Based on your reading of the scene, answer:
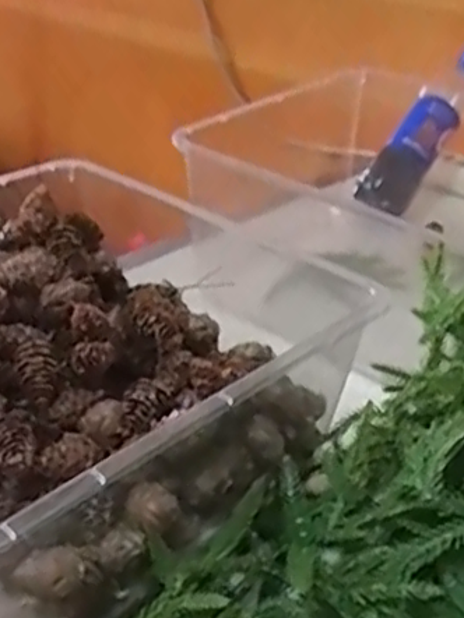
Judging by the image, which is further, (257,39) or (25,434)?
(257,39)

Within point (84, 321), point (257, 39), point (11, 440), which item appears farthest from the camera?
point (257, 39)

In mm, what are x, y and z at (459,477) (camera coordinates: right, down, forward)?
(116, 87, 419)

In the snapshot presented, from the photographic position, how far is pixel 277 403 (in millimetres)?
452

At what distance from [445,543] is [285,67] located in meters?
1.085

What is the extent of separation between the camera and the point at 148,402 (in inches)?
16.95

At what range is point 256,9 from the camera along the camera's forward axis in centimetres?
130.2

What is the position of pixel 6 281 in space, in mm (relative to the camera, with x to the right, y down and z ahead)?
(-136, -17, 483)

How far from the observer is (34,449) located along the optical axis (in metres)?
0.401

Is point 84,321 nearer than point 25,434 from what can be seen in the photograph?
No

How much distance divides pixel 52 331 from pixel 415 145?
1.856 ft

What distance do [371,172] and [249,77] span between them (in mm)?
463

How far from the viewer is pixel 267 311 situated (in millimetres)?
751

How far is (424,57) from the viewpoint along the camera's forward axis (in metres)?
1.412

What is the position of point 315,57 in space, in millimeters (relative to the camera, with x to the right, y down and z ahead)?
(135, -412, 1384)

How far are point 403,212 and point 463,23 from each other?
623mm

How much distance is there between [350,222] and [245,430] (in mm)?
467

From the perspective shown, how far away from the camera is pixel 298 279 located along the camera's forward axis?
761mm

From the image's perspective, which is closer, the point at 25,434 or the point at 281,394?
the point at 25,434

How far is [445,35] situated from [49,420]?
1.179m

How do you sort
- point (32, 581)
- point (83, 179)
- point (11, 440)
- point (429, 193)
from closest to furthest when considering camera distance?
point (32, 581) → point (11, 440) → point (83, 179) → point (429, 193)

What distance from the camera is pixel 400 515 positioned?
405mm

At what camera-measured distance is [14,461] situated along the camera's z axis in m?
0.391
